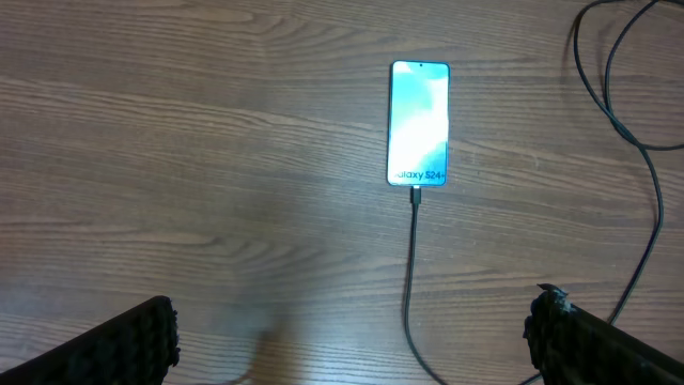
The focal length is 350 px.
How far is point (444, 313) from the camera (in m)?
0.450
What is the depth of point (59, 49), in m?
0.419
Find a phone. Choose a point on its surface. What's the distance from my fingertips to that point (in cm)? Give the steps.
Where the fingertips would meet: pixel (339, 315), depth: about 9.5 cm
Phone: pixel (419, 89), depth: about 43.9 cm
Forward = object depth - fingertip depth = 43.9 - 9.5 = 34.4 cm
Right of the fingertips: about 9.8 cm
Down from the fingertips: about -16.5 cm
Total distance = sqrt(forward^2 + right^2 + down^2) = sqrt(34.4^2 + 9.8^2 + (-16.5)^2) = 39.4 cm
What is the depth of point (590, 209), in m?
0.464
